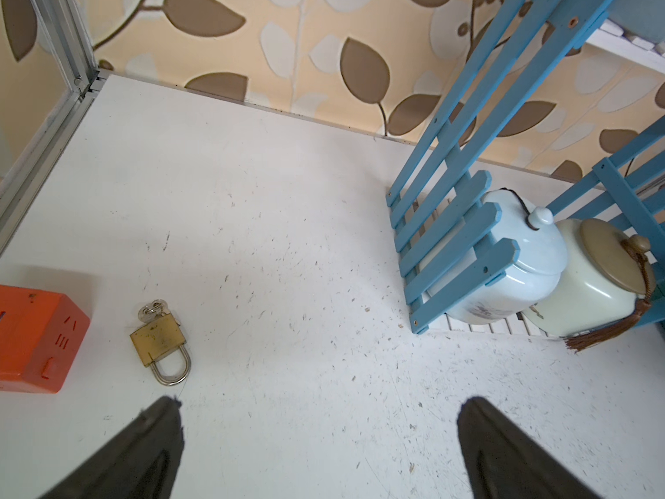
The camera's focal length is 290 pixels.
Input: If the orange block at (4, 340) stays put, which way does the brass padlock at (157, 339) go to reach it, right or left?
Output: left
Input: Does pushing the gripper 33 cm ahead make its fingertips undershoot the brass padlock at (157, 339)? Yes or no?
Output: no
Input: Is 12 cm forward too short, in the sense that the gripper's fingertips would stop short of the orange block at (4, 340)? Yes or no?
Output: no
